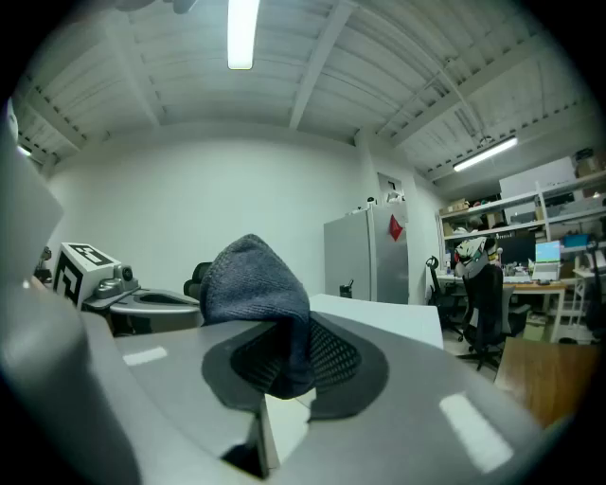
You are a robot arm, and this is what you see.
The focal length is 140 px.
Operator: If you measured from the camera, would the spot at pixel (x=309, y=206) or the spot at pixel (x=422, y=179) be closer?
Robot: The spot at pixel (x=309, y=206) is closest.
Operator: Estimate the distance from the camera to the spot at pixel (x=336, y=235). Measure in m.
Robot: Estimated at 1.17 metres.
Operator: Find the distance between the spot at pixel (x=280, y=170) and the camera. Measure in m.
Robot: Roughly 1.37 metres.
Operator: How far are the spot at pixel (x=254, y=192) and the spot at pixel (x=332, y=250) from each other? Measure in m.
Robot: It's about 0.90 metres.
